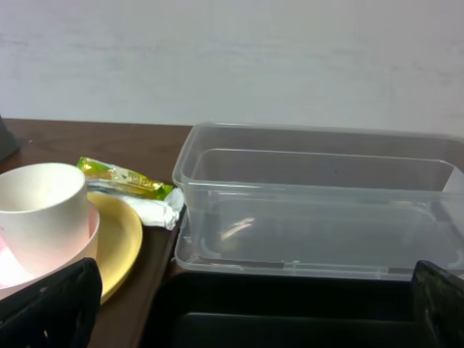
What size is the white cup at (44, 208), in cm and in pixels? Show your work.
Physical size ≈ 9.1 cm
Opposite edges: (19, 168), (73, 255)
Apparent size = √((73 − 19)² + (255 − 168)²) = 102 px
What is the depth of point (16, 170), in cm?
27.1
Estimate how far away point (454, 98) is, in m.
0.580
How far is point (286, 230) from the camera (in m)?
0.294
